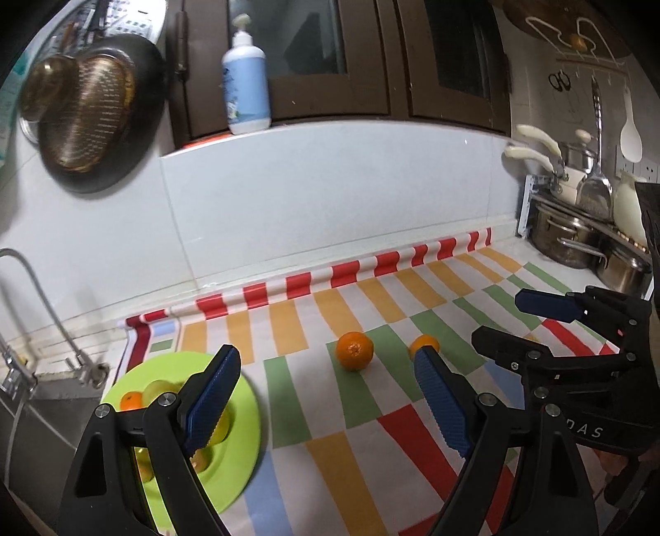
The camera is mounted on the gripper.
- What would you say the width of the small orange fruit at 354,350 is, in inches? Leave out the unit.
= 1.6
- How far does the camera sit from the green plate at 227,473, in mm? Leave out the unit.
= 155
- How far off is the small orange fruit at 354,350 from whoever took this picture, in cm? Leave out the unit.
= 25.0
